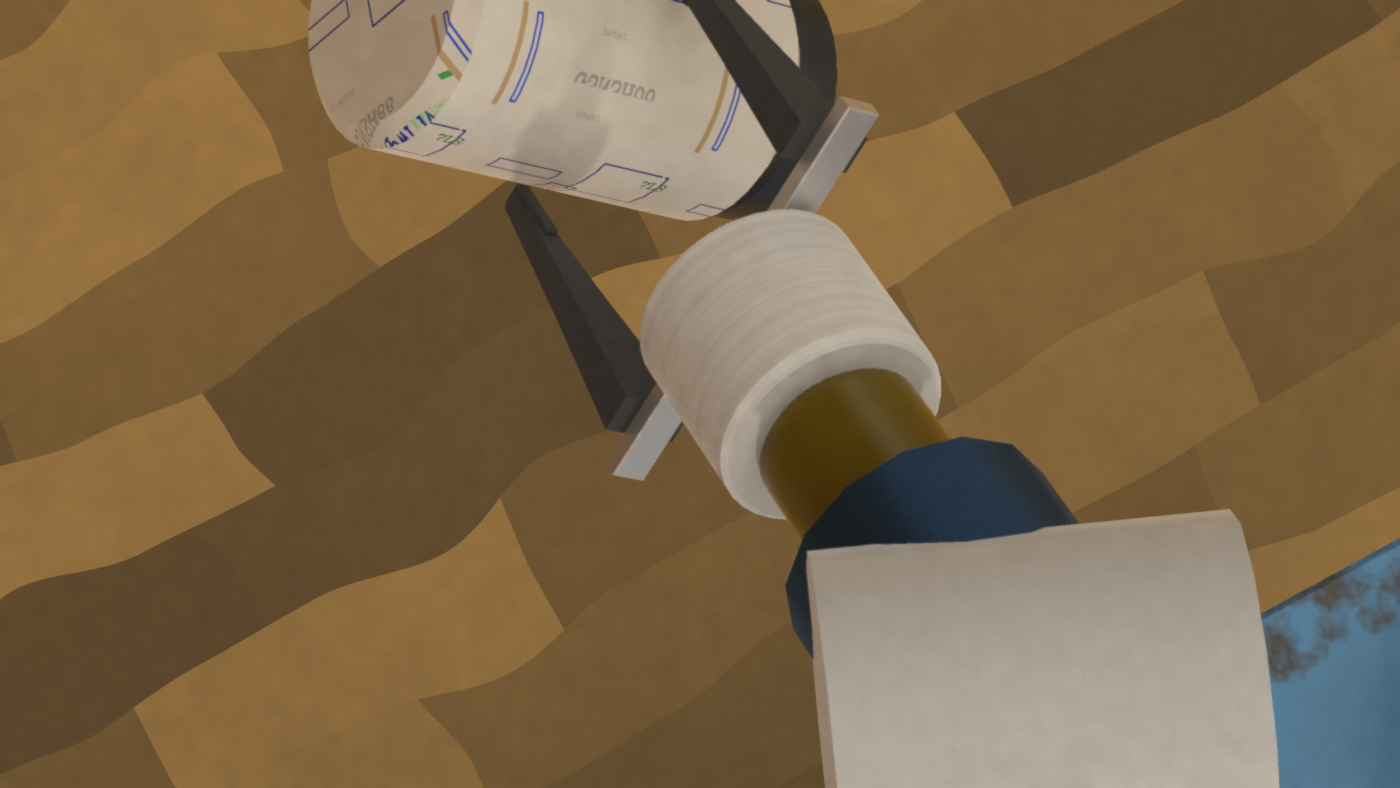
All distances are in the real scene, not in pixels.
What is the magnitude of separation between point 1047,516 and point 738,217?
9.75 inches

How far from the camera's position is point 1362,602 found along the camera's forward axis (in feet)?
5.763

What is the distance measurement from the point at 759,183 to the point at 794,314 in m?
0.152

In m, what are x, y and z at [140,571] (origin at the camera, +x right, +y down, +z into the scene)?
(-0.246, 0.078, 2.417)

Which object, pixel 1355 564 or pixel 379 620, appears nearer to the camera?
pixel 1355 564

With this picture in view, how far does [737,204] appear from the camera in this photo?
1627 mm

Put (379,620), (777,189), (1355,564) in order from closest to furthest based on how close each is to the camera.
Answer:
1. (777,189)
2. (1355,564)
3. (379,620)

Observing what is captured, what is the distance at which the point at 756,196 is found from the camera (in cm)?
162.4

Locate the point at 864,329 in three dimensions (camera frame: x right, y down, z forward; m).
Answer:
(0.044, -0.017, 1.471)

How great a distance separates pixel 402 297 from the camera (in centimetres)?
243.0

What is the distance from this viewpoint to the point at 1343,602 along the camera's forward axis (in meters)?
1.757

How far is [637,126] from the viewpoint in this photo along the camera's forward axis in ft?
5.171

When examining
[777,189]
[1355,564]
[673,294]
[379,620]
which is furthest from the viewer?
[379,620]

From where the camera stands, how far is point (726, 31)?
1541 millimetres

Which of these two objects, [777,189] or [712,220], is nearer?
[777,189]

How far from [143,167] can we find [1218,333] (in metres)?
0.481

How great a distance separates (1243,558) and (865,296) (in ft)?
0.511

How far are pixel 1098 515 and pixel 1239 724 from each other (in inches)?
41.85

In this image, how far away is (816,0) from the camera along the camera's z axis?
5.348 ft

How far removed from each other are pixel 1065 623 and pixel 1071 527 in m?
0.048

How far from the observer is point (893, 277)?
2.432 meters

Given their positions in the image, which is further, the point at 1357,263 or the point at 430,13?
the point at 1357,263

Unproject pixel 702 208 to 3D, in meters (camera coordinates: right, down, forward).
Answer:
(0.001, -0.055, 1.618)
